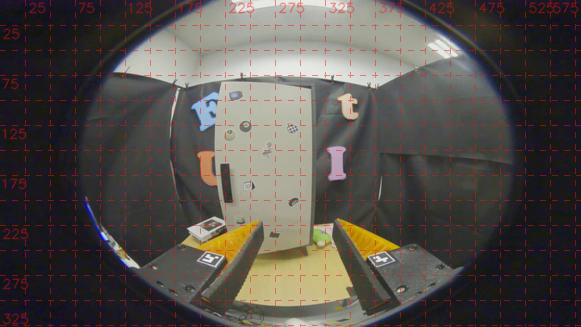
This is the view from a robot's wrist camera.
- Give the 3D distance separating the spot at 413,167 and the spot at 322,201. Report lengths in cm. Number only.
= 71.6
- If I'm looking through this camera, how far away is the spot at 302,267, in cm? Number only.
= 46.2
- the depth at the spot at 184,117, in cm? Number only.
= 88.6
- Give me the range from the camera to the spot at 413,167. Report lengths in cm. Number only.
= 76.0
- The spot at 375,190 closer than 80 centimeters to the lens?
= no
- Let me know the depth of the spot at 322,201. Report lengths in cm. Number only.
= 103.9
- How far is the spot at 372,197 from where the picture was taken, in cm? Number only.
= 109.3
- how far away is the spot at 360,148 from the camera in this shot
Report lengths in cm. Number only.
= 101.9
